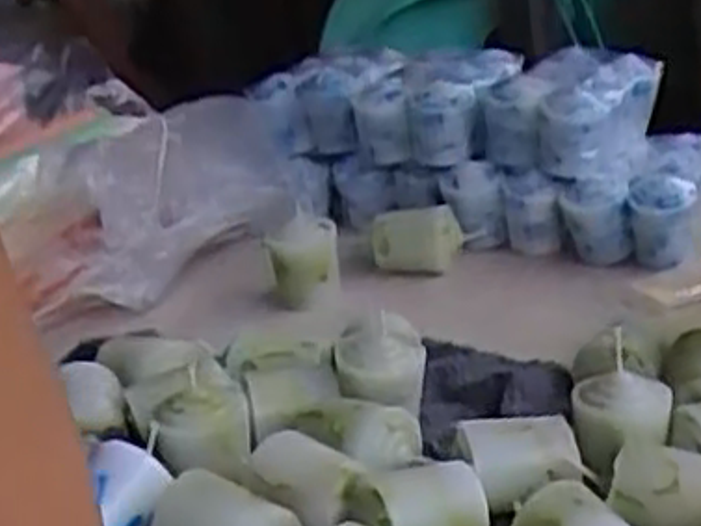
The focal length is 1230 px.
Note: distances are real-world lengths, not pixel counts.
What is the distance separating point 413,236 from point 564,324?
0.10 m

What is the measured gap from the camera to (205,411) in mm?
498

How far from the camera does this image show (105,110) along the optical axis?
0.91 m

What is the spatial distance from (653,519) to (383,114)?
0.36 m

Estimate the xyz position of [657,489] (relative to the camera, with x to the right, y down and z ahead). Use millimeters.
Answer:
(109, 81, 427)

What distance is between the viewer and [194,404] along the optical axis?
50.1 centimetres

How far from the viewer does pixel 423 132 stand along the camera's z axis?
0.71 meters

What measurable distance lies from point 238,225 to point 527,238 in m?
0.17

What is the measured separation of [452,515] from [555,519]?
46 millimetres

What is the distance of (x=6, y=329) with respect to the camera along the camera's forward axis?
17.7cm

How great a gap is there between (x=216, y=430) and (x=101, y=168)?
265mm

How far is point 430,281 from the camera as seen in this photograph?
28.13 inches

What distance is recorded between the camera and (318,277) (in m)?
0.69

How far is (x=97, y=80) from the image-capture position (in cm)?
89.5

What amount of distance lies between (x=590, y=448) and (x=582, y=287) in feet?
0.79

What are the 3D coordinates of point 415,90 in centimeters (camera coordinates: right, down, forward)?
(3.9, -10.2, 73.0)

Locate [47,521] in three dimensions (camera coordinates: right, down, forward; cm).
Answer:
(-4.8, 4.2, 20.0)

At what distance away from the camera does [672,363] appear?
0.52m
